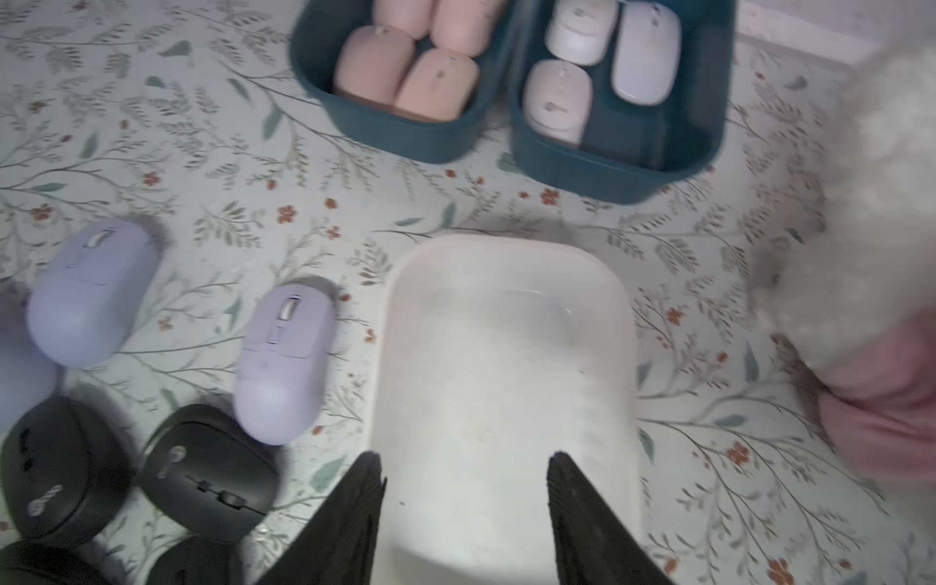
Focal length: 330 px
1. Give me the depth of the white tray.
0.266 m
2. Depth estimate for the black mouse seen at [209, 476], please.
0.216 m
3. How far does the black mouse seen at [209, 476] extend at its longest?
0.091 m
